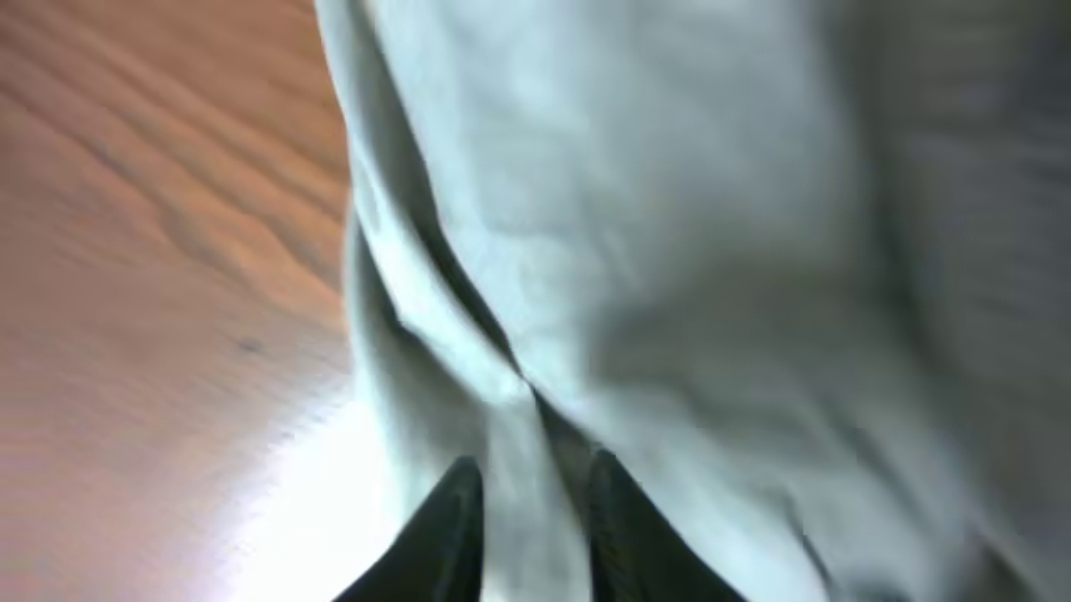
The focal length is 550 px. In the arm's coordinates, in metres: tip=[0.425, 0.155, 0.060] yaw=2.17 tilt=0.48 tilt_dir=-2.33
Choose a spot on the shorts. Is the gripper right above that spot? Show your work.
Shorts: pixel (670, 219)
Spot straight below the gripper: (556, 424)
Offset right in the image ≈ 0.033 m
Offset up in the image ≈ 0.061 m
Image right, in the arm's axes = (cos(yaw), sin(yaw)) = (cos(2.17), sin(2.17)) = (-0.564, 0.826)
Image up, in the arm's axes = (-sin(yaw), cos(yaw)) = (-0.826, -0.564)
Move = offset right × image right + offset up × image up = 0.033 × (-0.564, 0.826) + 0.061 × (-0.826, -0.564) = (-0.069, -0.007) m
Target = tip + move = (0.425, 0.155) + (-0.069, -0.007) = (0.356, 0.148) m
Distance to move = √((-0.069)² + (-0.007)²) = 0.069 m
Lined up (within 0.02 m)? 0.069 ≥ 0.02, so no
